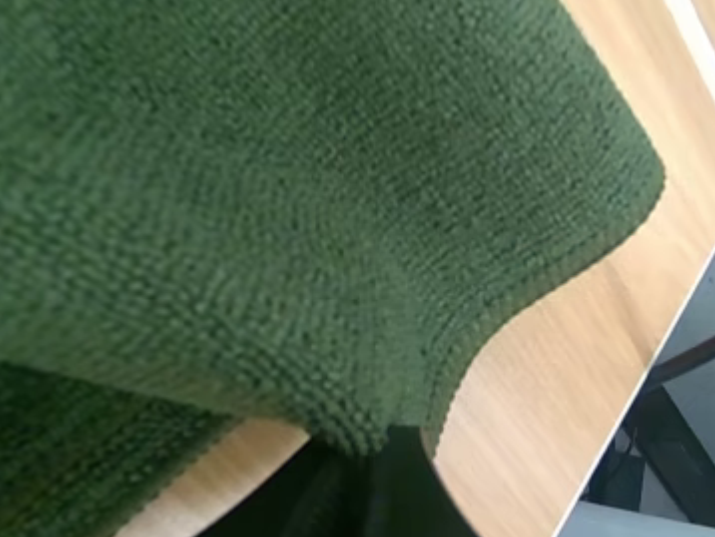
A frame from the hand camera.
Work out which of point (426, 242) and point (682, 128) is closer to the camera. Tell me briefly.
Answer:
Point (426, 242) is closest.
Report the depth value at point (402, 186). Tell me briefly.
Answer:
Looks like 13.5 centimetres.
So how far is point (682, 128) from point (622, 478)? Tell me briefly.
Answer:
Roughly 114.2 centimetres.
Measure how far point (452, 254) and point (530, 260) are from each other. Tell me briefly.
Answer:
Best guess: 1.5 centimetres.
